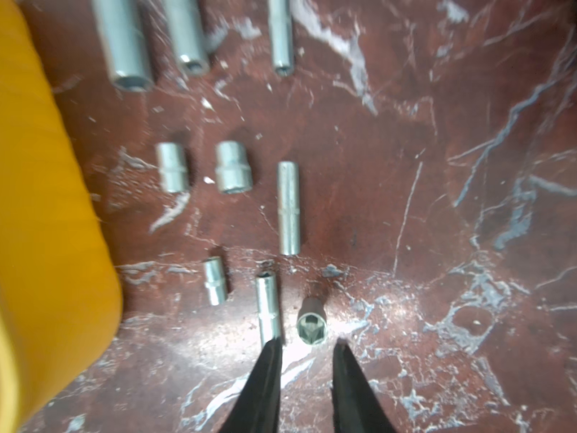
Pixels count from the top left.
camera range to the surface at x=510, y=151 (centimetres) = 12.0
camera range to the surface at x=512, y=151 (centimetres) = 12.0
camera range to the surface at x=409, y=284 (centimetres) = 13.4
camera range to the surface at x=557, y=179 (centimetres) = 11.8
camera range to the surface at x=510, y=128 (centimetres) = 11.9
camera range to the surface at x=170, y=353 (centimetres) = 16.1
